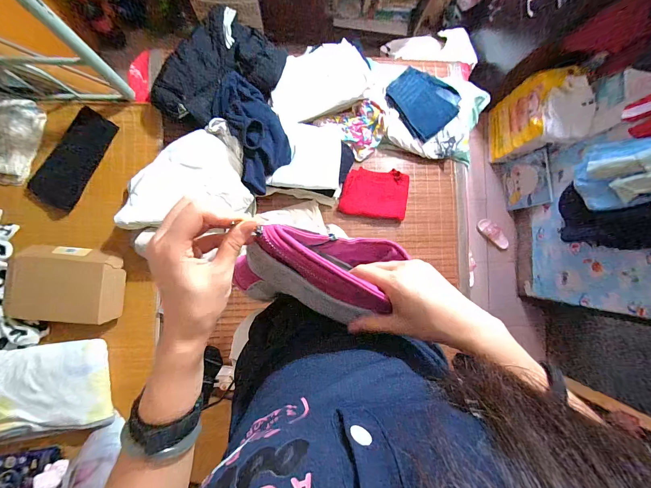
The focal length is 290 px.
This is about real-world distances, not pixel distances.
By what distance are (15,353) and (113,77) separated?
3.900 feet

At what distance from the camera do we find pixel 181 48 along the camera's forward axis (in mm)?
1202

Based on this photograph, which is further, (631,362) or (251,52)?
(631,362)

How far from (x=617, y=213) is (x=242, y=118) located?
1585mm

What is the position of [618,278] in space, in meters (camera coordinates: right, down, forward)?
(1.261, 0.150, 1.267)

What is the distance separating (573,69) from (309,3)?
141.1 centimetres

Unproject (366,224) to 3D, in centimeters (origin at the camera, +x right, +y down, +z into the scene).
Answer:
(19.5, -9.4, 138.9)

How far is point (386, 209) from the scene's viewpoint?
1370 mm

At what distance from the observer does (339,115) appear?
4.357ft

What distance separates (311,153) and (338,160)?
121 mm

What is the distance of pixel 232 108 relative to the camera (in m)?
1.163

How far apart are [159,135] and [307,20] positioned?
114.7cm

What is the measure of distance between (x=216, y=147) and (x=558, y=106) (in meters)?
1.685

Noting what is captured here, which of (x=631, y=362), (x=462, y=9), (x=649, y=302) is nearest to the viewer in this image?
(x=649, y=302)

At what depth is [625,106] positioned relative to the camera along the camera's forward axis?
4.046 ft

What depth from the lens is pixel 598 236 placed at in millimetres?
1323

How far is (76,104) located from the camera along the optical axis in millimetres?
1211

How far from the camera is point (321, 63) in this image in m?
1.269

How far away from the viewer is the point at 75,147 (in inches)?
49.59

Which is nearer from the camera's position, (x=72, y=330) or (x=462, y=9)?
(x=72, y=330)

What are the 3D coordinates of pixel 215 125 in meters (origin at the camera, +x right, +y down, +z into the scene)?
(-0.440, -0.477, 1.179)

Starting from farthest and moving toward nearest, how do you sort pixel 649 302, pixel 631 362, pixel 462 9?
pixel 462 9 > pixel 631 362 > pixel 649 302

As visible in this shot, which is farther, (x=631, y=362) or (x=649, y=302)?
(x=631, y=362)
